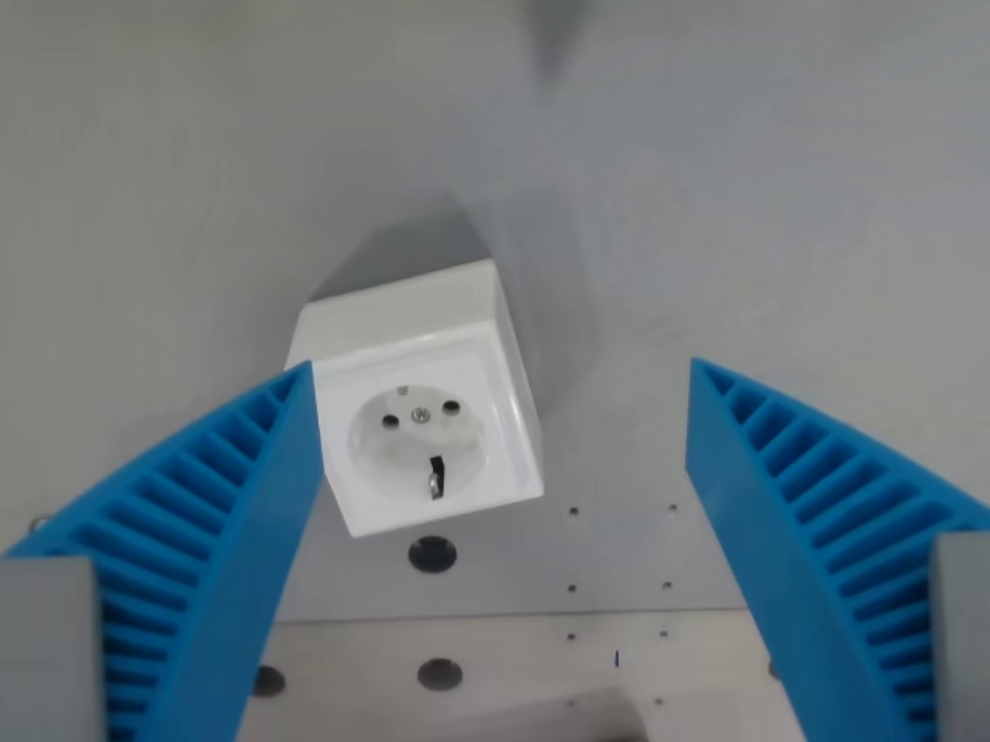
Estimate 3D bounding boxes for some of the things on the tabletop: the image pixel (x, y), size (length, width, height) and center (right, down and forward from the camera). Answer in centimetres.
- white power socket: [427, 413], [6.2, 6.0, 5.0], [-2.1, 0.6, 28.4] cm

